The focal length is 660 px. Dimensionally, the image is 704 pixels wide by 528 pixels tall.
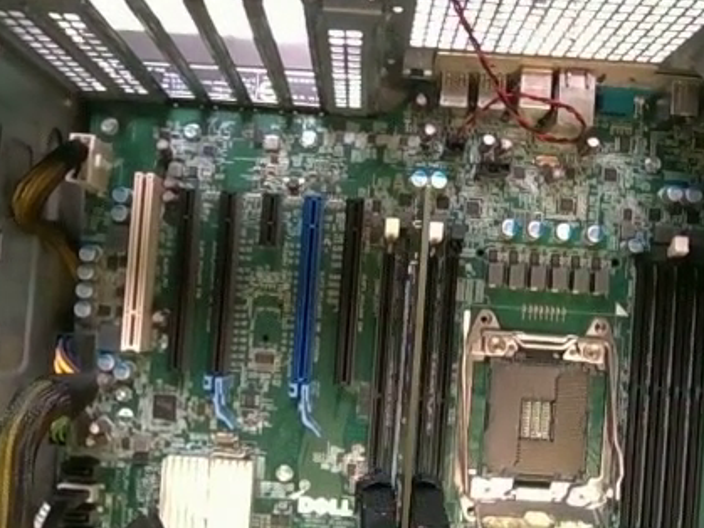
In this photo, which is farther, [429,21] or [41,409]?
[429,21]

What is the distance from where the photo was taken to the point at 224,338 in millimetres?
313

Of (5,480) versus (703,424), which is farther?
(703,424)

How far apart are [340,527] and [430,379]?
85 millimetres

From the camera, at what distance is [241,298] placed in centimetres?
32.6

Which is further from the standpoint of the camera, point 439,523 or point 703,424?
point 703,424

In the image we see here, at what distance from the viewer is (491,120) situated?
332mm

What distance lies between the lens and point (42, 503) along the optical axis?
30.8 centimetres

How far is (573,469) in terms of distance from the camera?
0.31 meters

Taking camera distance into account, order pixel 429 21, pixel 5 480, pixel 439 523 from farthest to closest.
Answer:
1. pixel 429 21
2. pixel 5 480
3. pixel 439 523

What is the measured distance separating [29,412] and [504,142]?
23.7cm

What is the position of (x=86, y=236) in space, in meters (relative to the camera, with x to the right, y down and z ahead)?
(-0.132, -0.013, 0.328)

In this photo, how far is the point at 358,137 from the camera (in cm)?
33.3

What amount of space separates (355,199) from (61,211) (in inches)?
5.63

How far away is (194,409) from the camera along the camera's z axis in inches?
12.60

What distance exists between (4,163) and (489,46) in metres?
0.21

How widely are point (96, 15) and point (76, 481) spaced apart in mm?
211

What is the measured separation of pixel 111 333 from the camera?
318 mm

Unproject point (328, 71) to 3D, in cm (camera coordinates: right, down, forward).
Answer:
(-1.0, -7.9, 27.8)

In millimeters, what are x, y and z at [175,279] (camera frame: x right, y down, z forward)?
(-85, 8, 318)

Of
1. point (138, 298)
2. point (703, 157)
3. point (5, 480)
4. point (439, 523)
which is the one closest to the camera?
point (439, 523)

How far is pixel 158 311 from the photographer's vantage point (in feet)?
1.03

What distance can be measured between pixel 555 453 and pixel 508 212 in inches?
4.69
